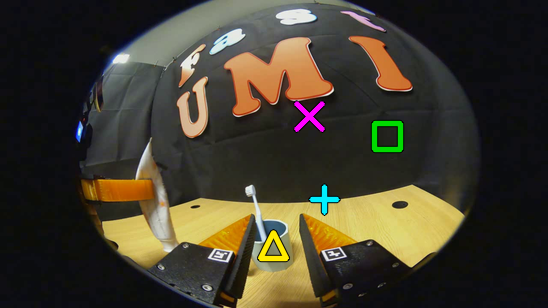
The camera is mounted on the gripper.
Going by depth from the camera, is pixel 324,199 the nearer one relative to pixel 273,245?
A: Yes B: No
B
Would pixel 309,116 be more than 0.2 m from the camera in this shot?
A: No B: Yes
B
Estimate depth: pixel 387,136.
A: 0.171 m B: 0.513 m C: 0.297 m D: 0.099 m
C
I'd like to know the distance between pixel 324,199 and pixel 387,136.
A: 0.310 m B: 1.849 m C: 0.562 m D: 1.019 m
A
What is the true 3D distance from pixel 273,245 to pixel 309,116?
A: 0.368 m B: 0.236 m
A
